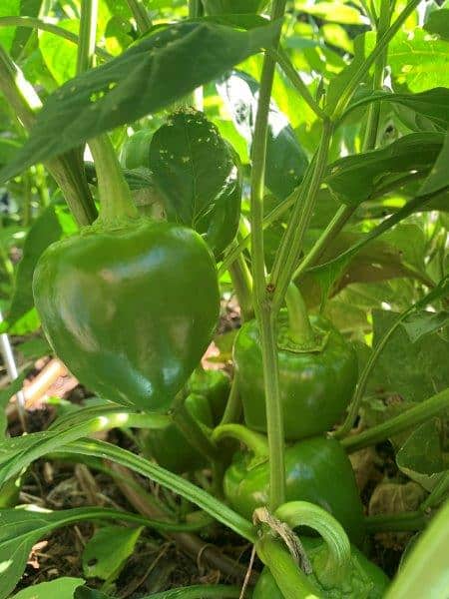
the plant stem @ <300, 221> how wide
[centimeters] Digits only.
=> 0.8
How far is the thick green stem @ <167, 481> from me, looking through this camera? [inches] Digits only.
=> 17.6
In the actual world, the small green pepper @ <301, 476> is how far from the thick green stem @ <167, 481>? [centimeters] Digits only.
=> 7.2
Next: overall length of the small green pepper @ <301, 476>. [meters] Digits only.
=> 0.074
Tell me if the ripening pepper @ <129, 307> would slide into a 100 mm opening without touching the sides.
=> yes
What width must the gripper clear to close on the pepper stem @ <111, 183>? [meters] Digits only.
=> 0.010
